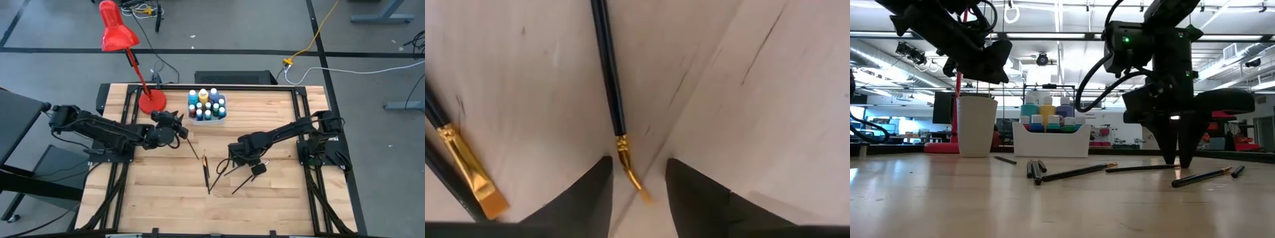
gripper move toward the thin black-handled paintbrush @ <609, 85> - left by 1.4 cm, up by 4.1 cm and back by 1.0 cm
